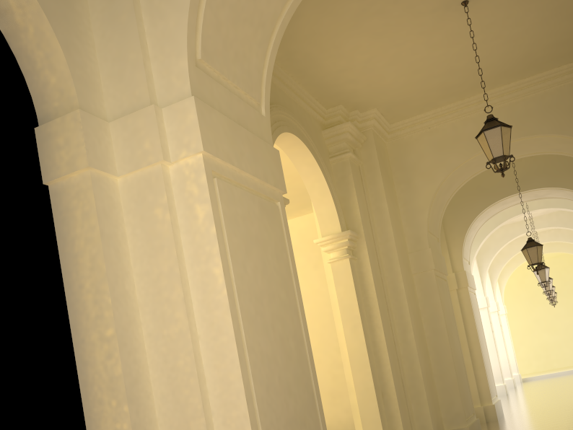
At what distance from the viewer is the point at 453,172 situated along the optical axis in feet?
42.0

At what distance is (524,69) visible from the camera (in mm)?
11817

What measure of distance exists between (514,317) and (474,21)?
29.9 m

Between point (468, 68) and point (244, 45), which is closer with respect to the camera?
point (244, 45)

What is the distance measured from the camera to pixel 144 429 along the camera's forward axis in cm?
433

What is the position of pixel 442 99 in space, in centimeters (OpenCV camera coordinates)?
(294, -214, 1243)

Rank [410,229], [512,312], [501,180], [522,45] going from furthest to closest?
[512,312] → [501,180] → [410,229] → [522,45]

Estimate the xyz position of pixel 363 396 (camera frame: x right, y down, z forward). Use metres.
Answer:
(1.31, 3.06, 10.39)

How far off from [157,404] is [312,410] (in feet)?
4.78

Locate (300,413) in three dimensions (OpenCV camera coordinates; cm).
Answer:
(11, 164, 508)

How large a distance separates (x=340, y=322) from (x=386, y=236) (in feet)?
6.26

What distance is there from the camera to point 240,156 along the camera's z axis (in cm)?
536

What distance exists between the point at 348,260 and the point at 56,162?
22.4 ft

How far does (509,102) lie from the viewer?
12.4 m

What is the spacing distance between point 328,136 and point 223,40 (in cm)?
635

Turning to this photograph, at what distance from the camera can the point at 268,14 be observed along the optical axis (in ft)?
19.9

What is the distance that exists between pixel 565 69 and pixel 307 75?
4938 millimetres

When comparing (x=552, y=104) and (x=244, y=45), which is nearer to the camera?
(x=244, y=45)

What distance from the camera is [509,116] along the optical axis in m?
12.4

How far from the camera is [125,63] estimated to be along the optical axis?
16.8ft

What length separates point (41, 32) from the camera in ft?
16.0

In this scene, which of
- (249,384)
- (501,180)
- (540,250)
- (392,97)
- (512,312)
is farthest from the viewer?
(512,312)

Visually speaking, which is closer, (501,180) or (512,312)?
(501,180)
